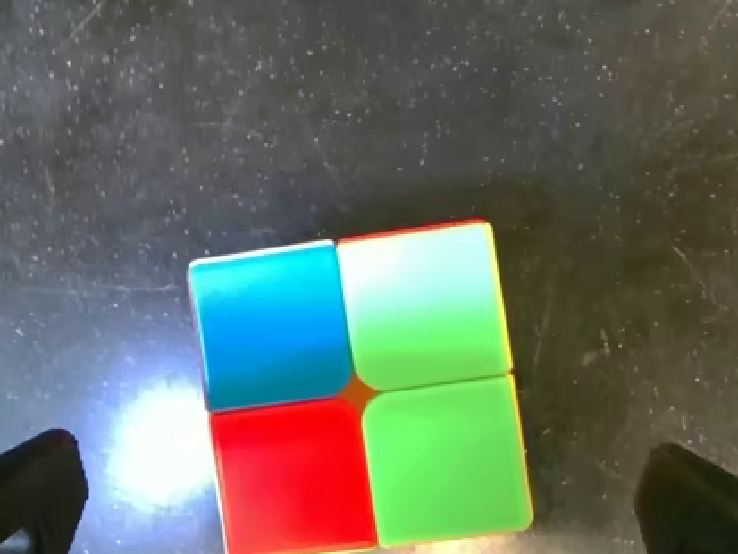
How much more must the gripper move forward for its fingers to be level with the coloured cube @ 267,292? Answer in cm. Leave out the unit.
0.6

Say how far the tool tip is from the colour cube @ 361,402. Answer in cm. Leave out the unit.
1.3

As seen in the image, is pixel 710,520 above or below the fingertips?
below

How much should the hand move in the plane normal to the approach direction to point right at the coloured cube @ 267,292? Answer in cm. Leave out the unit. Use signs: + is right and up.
(-1.5, 2.7)

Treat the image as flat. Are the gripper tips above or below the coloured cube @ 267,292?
below

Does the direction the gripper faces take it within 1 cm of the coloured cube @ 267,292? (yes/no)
no

